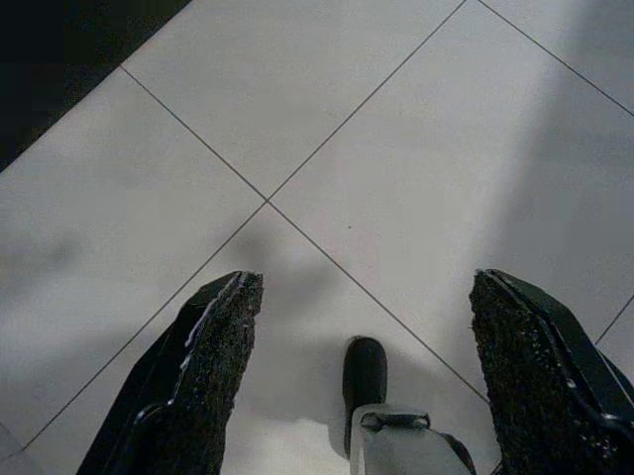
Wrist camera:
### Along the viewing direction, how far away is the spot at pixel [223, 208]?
71.5 cm

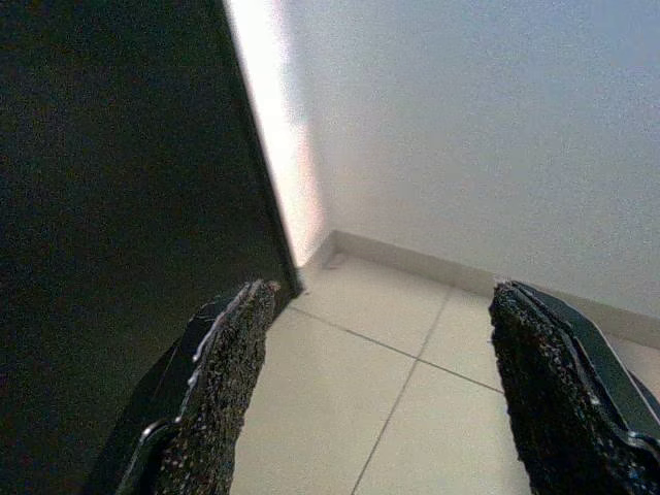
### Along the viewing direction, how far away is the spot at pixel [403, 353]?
99.9 cm

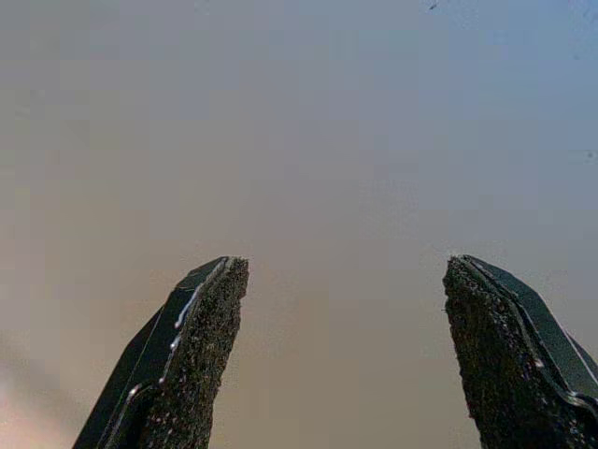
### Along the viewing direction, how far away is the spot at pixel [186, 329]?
7.6 cm

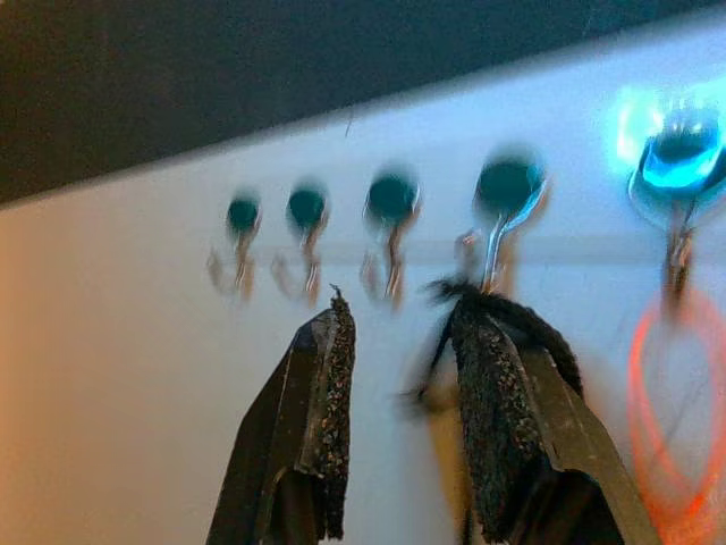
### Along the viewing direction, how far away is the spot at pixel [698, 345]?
10.3 cm

